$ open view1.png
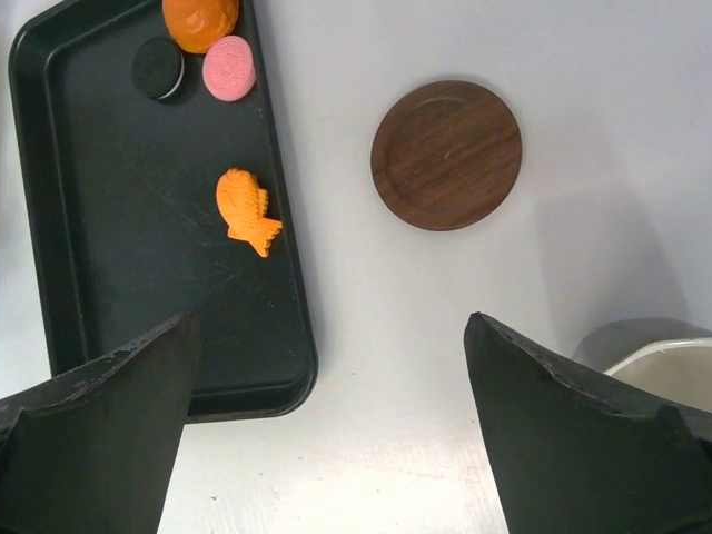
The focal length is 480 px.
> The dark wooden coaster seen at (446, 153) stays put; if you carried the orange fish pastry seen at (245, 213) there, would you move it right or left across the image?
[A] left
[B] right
[B] right
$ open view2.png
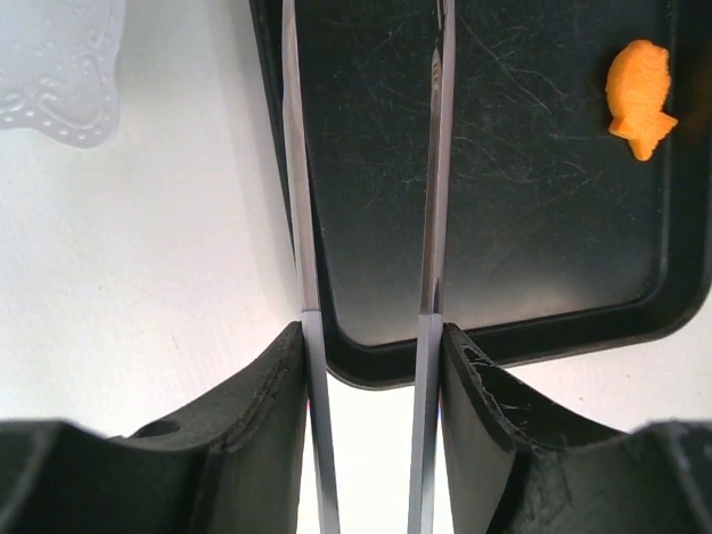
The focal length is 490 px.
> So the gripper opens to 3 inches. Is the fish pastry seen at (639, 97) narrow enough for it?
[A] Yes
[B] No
[A] Yes
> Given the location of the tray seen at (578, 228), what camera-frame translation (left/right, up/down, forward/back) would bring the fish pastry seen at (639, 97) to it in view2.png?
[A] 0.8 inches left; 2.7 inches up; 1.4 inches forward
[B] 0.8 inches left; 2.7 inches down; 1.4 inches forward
[B] 0.8 inches left; 2.7 inches down; 1.4 inches forward
